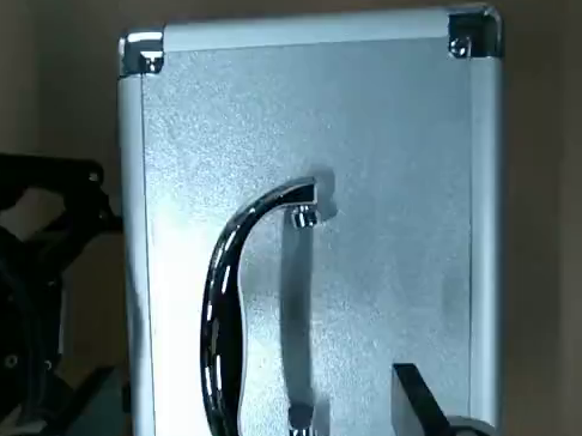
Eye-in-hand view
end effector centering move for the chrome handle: Left 1.2 centimetres; up 0.2 centimetres
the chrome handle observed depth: 16.0 centimetres
